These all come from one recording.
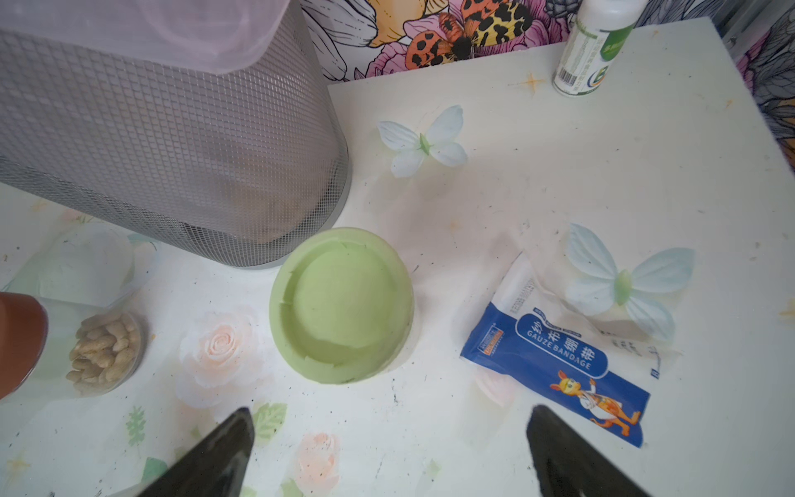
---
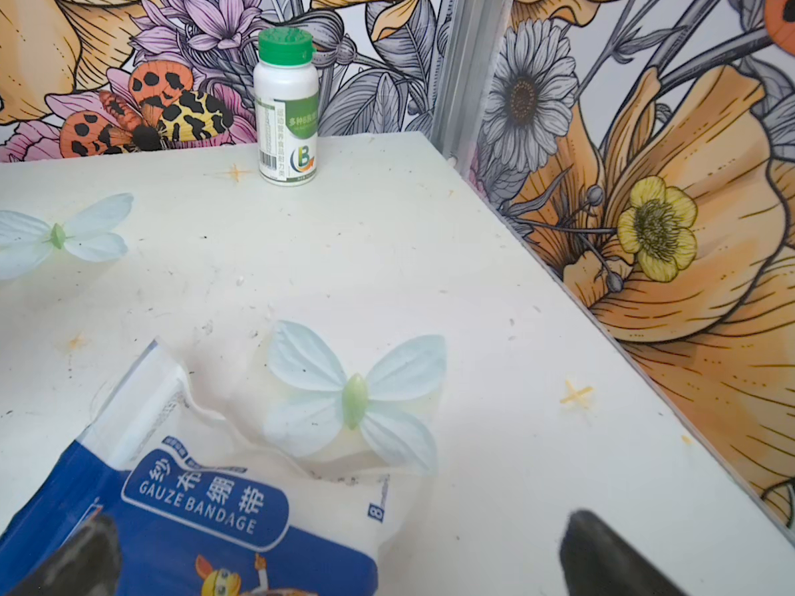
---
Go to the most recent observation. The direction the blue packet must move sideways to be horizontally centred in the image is right.
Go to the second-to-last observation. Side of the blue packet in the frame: right.
